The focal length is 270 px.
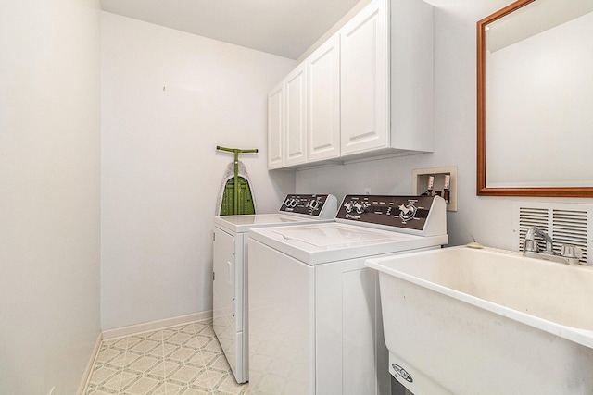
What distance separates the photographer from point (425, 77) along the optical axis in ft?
5.00

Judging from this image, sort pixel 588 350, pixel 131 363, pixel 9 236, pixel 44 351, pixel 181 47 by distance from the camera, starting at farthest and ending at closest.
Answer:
1. pixel 181 47
2. pixel 131 363
3. pixel 44 351
4. pixel 9 236
5. pixel 588 350

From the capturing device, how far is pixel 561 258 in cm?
98

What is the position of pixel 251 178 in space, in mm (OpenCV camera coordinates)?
(-468, -193, 2826)

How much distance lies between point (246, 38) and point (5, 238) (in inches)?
97.7

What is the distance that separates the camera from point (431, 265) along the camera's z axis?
3.81ft

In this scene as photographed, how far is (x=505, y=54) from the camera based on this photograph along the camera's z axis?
1.25 m

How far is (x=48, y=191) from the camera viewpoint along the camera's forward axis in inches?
44.0

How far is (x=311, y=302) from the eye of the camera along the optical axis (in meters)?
0.97

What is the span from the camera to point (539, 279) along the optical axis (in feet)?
3.27

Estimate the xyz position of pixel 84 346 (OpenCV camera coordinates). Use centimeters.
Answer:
(-130, 92, 166)

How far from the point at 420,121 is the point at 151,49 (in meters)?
2.32

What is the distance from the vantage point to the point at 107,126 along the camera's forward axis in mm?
2227

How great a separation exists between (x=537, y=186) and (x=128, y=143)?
8.94 ft

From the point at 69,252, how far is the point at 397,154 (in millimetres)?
1901

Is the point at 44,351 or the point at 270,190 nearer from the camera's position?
the point at 44,351

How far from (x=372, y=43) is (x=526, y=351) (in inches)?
58.2

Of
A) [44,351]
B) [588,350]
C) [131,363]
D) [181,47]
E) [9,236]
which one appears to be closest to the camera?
[588,350]

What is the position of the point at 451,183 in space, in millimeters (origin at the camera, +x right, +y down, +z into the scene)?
(832, -75, 1454)

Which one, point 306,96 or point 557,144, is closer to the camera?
point 557,144

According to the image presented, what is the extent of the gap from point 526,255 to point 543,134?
51 cm

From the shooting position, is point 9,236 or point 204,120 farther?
point 204,120

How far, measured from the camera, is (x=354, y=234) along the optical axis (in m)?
1.41
